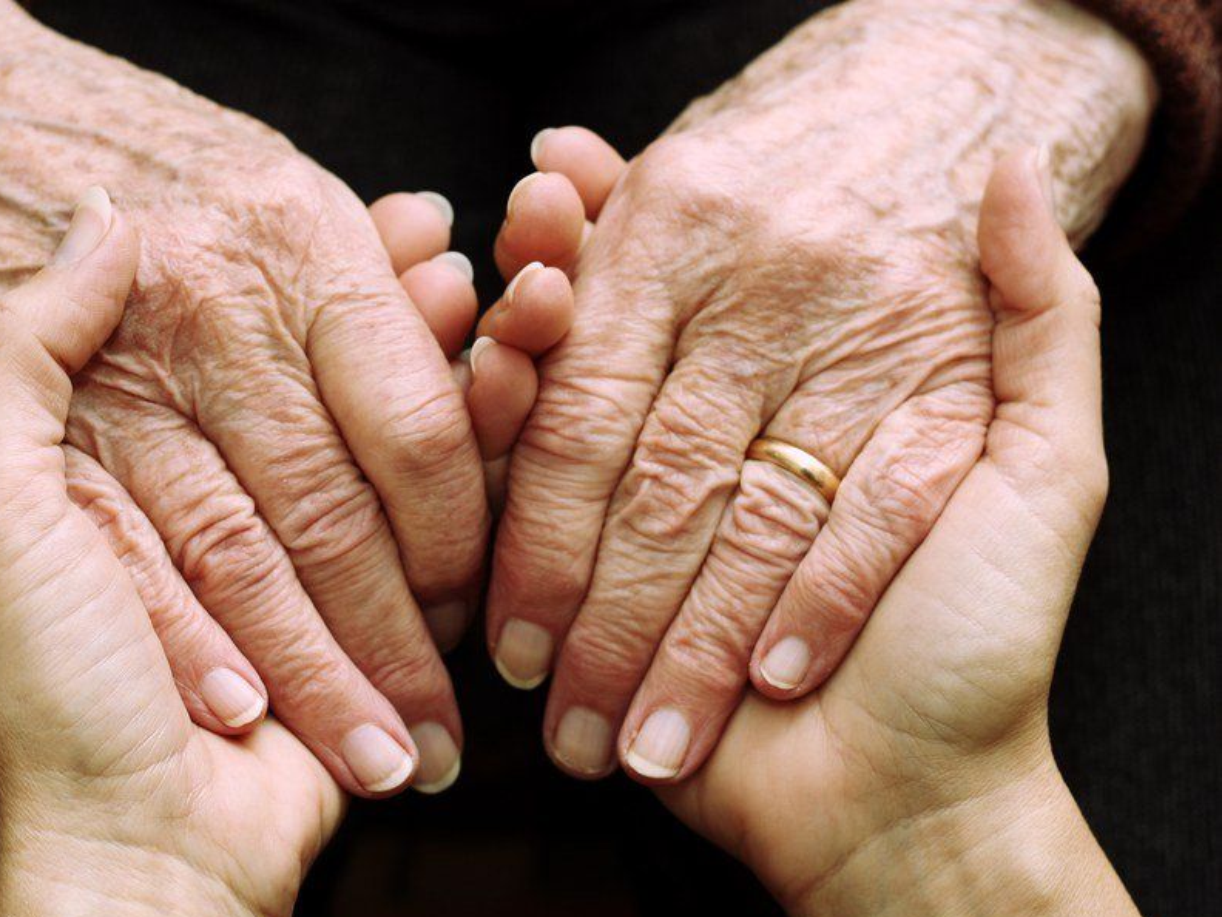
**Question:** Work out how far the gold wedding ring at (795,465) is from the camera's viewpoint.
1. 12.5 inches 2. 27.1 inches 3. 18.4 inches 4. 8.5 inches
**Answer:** 1

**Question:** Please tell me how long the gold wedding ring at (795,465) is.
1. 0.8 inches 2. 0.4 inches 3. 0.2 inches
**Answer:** 1

